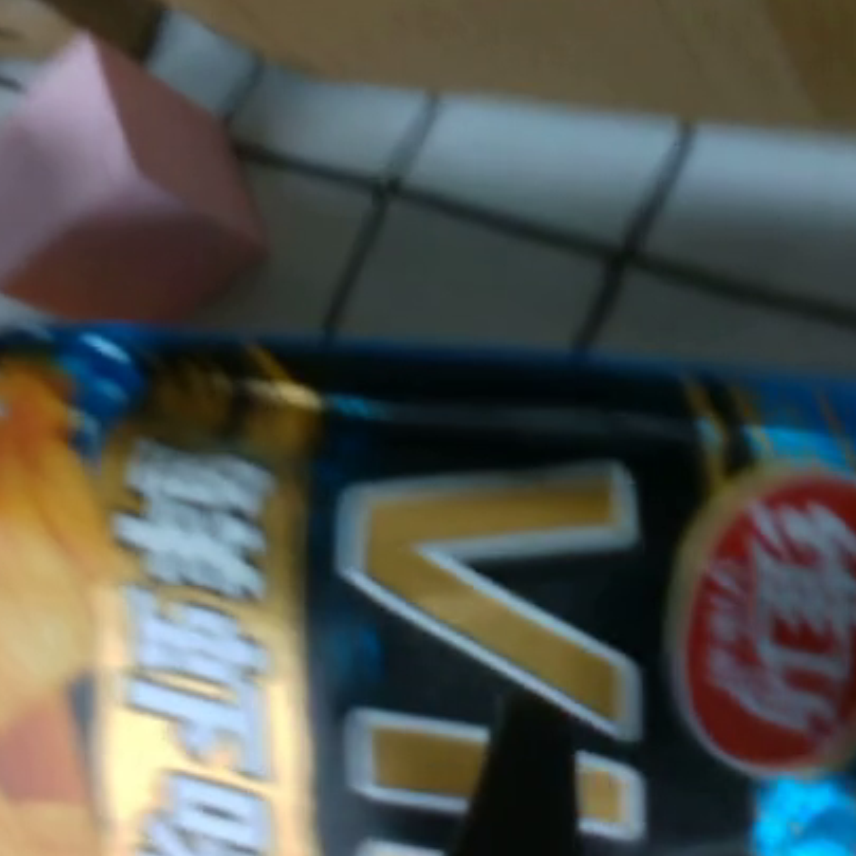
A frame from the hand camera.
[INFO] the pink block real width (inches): 1.8
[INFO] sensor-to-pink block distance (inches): 8.3
